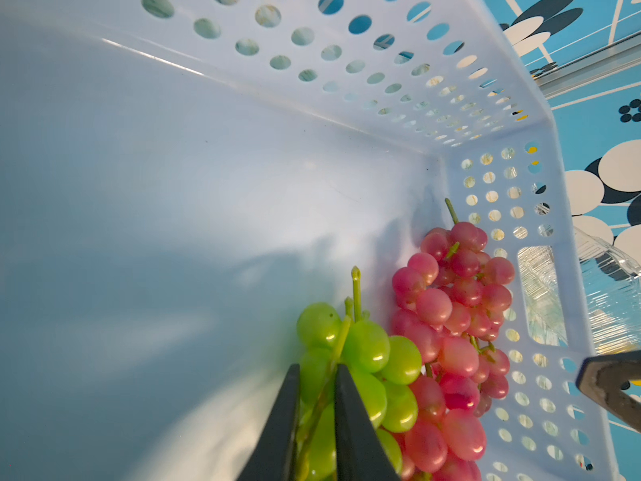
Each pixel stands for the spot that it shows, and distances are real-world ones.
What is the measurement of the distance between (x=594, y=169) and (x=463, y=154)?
44.0 centimetres

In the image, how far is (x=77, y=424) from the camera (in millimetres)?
75

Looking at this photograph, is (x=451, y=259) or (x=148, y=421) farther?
(x=451, y=259)

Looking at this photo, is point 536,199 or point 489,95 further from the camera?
point 536,199

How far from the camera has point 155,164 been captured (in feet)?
0.289

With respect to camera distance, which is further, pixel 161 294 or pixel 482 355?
pixel 482 355

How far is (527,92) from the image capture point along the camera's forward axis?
16.6 centimetres

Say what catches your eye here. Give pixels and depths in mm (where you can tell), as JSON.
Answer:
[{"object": "light-blue perforated basket", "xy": [498, 195], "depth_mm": 225}, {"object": "ribbed clear container", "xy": [619, 291]}]

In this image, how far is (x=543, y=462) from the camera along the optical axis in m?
0.212

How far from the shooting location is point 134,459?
0.083 m

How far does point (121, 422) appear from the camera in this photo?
81 mm

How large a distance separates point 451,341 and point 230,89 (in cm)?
16.5

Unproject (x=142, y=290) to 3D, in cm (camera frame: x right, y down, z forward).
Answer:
(-5.7, 1.5, 8.5)

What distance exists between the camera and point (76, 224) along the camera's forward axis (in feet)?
0.244

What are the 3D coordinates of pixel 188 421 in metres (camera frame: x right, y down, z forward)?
(-0.045, 0.057, 0.093)

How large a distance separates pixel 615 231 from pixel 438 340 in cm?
56.9

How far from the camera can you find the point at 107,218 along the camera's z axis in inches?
3.12

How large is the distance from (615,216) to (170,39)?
0.693 meters
